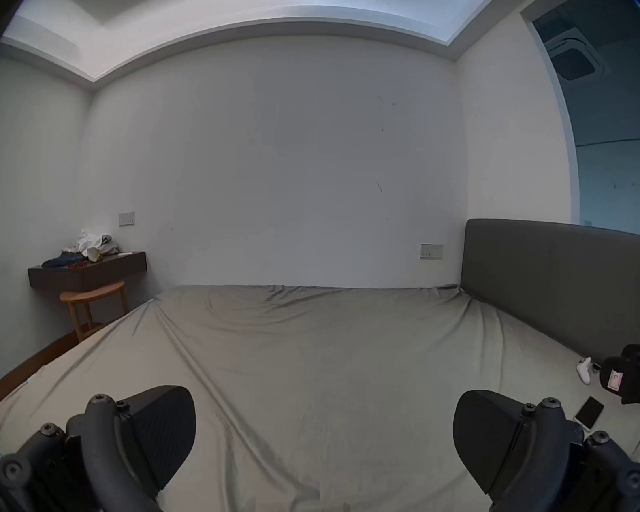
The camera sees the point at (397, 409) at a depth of 43.3 centimetres.
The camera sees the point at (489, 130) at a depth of 108.4 centimetres.
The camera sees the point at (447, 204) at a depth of 139.2 centimetres.
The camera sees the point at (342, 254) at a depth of 142.2 centimetres.
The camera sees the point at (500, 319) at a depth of 87.2 centimetres.
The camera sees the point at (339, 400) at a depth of 47.5 centimetres.
